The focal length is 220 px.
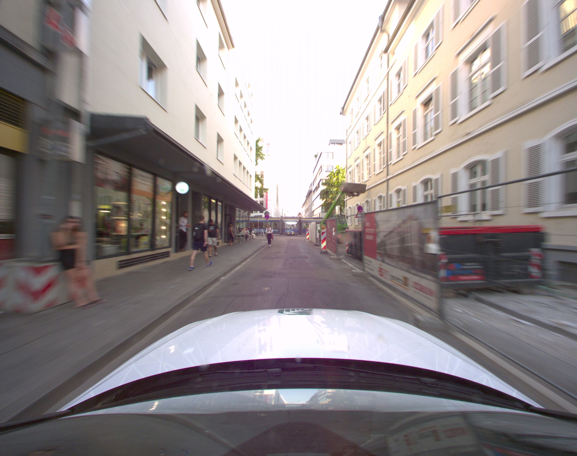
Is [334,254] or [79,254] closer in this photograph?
[79,254]

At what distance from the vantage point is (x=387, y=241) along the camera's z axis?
5.15 meters

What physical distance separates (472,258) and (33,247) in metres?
8.79

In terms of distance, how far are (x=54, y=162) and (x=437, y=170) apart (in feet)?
42.6

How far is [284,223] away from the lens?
128 feet

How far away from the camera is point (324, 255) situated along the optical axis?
1187cm

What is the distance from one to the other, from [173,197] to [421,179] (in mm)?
11962

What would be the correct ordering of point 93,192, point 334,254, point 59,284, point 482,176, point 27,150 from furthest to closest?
point 334,254 > point 482,176 > point 93,192 > point 27,150 > point 59,284

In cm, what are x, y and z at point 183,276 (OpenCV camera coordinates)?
(-307, 140, 611)

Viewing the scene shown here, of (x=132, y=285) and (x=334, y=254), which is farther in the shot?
(x=334, y=254)

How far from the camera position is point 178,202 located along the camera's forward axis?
29.9 ft

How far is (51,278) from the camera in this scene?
3.61 meters

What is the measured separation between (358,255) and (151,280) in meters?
7.99

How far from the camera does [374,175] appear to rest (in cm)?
1786

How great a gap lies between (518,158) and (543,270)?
145 inches

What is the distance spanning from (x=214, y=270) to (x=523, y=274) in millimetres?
8036

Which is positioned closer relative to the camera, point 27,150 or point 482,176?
point 27,150

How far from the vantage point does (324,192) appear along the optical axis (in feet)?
141

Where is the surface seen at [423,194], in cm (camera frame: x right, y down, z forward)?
(689, -165, 1135)

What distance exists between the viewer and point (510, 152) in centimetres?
671

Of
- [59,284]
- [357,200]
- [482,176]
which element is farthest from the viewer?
[357,200]

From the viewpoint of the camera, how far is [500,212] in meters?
6.96

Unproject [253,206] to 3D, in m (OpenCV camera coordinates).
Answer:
(-4.17, -2.15, 22.92)
